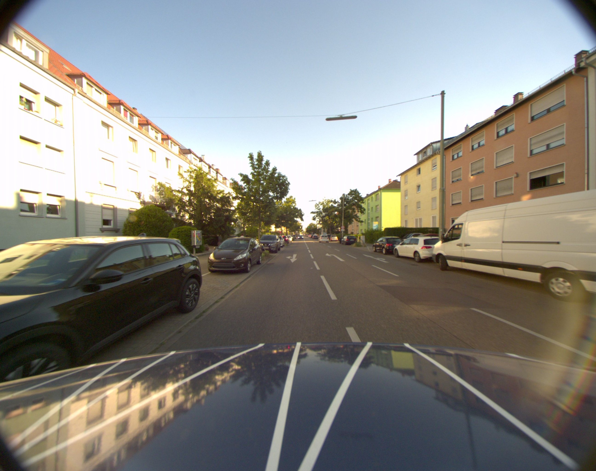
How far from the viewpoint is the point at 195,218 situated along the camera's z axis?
19.2m

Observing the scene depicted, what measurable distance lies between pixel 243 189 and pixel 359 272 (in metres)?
8.92

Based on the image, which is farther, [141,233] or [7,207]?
[141,233]

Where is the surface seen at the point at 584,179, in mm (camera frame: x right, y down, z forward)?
(18551, -3781, 13622)

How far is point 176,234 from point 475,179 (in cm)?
2910

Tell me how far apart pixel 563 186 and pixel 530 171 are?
2.83 metres

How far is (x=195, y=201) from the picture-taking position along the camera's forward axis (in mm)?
20874

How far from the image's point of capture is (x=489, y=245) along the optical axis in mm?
6938

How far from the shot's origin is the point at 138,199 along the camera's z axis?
733 inches

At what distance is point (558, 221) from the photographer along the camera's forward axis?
16.9ft

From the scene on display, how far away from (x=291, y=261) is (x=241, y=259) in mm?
5406

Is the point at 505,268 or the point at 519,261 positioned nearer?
the point at 519,261

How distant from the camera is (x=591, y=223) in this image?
4548 millimetres

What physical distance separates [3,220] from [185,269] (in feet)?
44.2

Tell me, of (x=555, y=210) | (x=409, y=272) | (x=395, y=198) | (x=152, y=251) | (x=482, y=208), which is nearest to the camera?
(x=152, y=251)

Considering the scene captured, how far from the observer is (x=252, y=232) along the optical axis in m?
43.9

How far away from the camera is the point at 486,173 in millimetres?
20859

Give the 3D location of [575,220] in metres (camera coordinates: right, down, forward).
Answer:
(6.37, -0.40, 4.82)

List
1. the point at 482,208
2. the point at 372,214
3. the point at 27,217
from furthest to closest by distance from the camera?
1. the point at 372,214
2. the point at 482,208
3. the point at 27,217

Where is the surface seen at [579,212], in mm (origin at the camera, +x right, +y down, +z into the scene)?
(6387, -586, 4771)

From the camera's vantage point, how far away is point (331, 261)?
12.8m

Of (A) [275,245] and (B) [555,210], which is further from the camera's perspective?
(A) [275,245]

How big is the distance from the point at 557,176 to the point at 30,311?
29.5 metres
